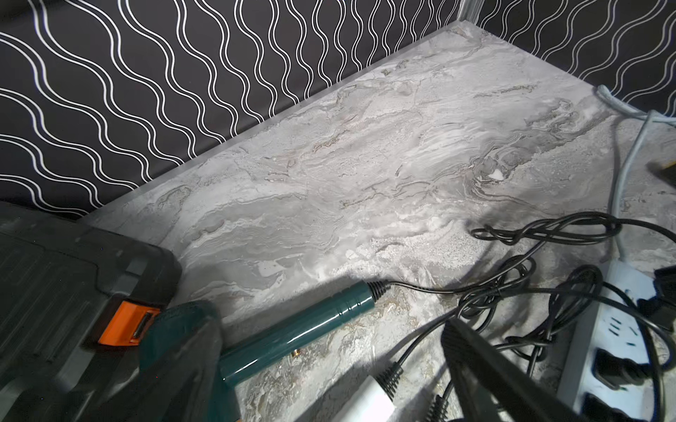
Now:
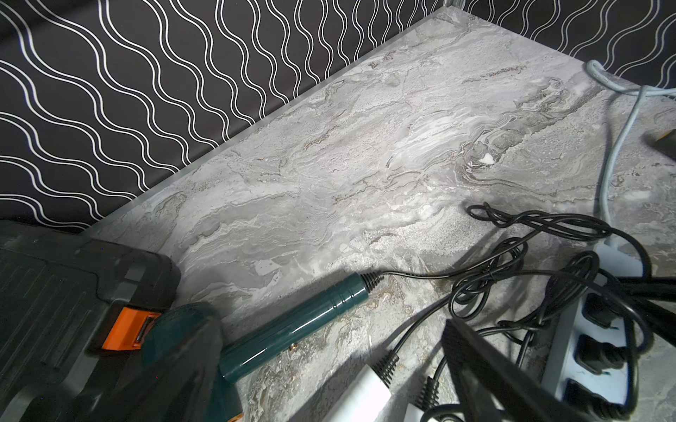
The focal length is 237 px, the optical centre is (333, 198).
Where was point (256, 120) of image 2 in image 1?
[265, 118]
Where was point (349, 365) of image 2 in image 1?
[351, 374]
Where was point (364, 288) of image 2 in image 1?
[371, 297]
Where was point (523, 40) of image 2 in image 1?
[534, 60]
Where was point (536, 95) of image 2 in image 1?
[546, 115]
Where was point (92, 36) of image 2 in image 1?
[108, 20]
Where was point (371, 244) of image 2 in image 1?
[378, 252]
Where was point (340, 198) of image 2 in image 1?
[348, 204]
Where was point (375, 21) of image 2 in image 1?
[390, 30]
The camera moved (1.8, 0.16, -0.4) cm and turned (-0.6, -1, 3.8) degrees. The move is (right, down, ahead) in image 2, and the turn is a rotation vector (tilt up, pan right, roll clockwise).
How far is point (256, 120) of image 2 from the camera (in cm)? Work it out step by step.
Same point in image 1: (265, 118)
Lens distortion: small
With the camera's turn undone = (265, 118) rotated by (0.6, 1, -3.8) degrees = (264, 120)
Shift in x = 264 - 256 = 8 px, too small to triangulate
Depth by eye ≈ 47.0 cm
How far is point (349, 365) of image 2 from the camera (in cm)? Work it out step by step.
Same point in image 1: (351, 374)
Lens distortion: small, but non-square pixels can throw off triangulation
Depth by eye ≈ 26.0 cm
